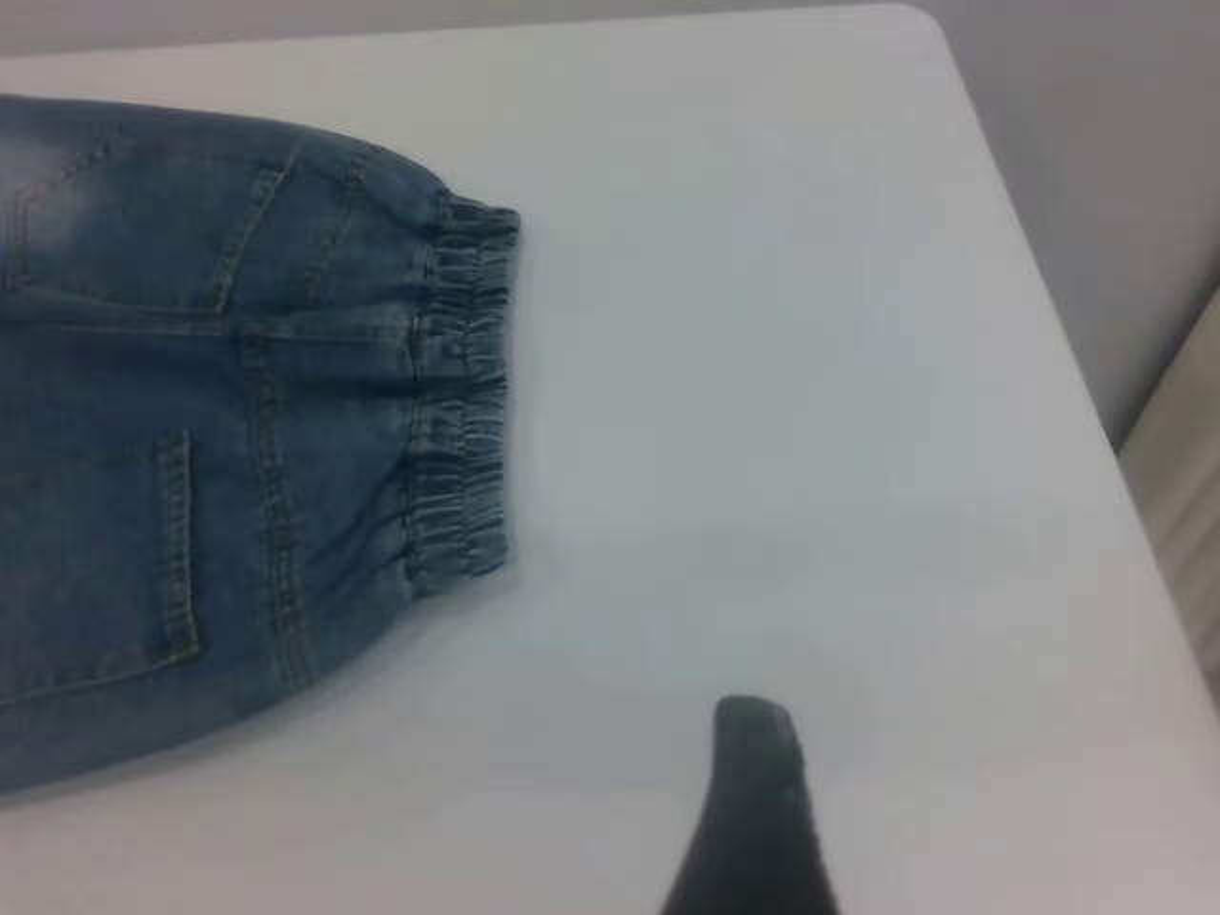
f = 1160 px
Give your best guess for how wide the waistband near (462, 391) is.
(A) 0.01 m
(B) 0.02 m
(C) 0.04 m
(C)
Let me know the depth of the waistband near (462, 391).
(A) 0.33 m
(B) 0.53 m
(B)
